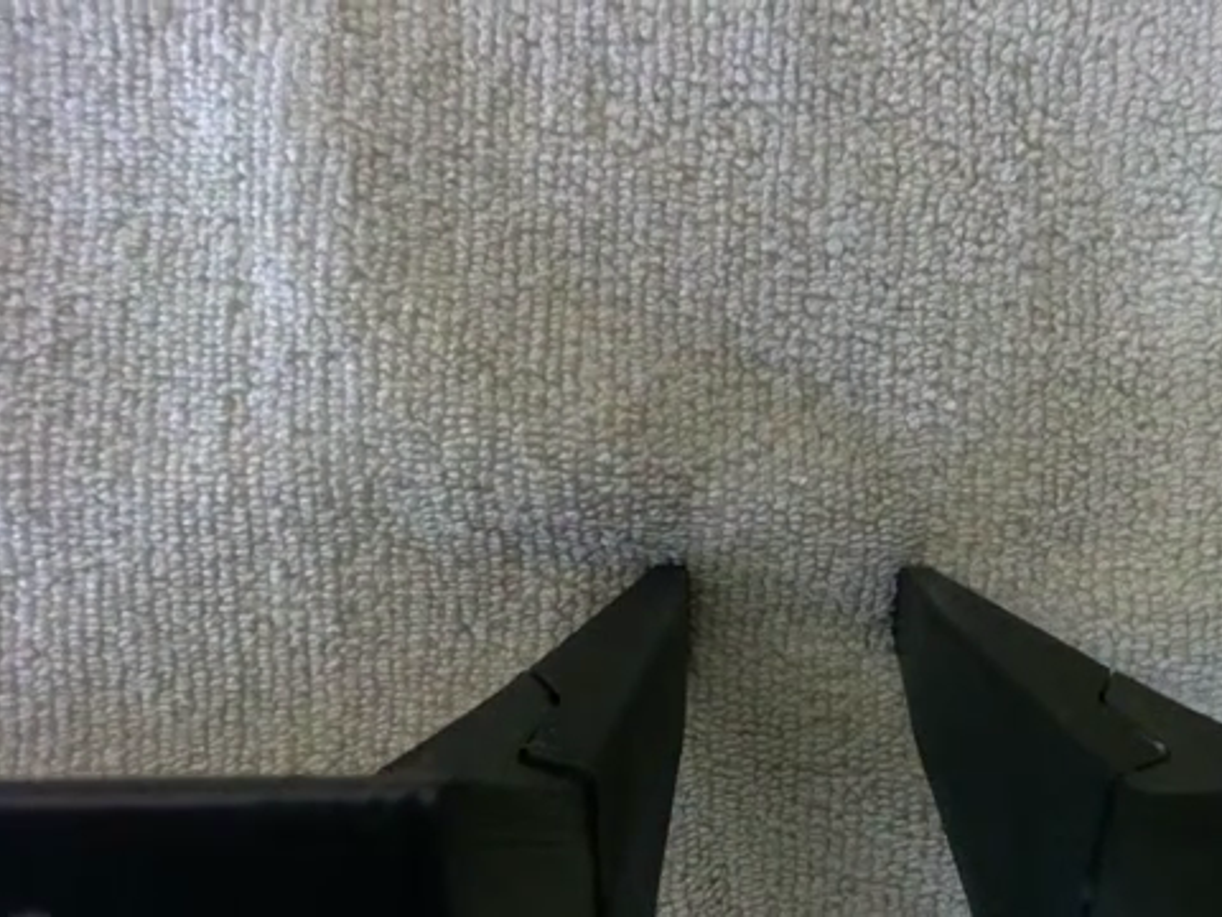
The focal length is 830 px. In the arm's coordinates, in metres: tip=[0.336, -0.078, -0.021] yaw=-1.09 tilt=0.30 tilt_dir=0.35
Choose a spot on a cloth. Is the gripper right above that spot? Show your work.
Cloth: at (472, 304)
Where the gripper would land: (804, 609)
Offset right in the picture ≈ -0.041 m
Offset up in the picture ≈ 0.040 m
Picture right, in the arm's axes = (cos(yaw), sin(yaw)) = (cos(-1.09), sin(-1.09)) = (0.462, -0.887)
Picture up, in the arm's axes = (-sin(yaw), cos(yaw)) = (0.887, 0.462)
Move = offset right * picture right + offset up * picture up = -0.041 * (0.462, -0.887) + 0.040 * (0.887, 0.462) = (0.017, 0.055) m
Target = tip + move = (0.336, -0.078) + (0.017, 0.055) = (0.353, -0.023) m
Length of the move = sqrt(0.017^2 + 0.055^2) = 0.058 m
Lined up (within 0.02 m)? 0.058 >= 0.02, so no
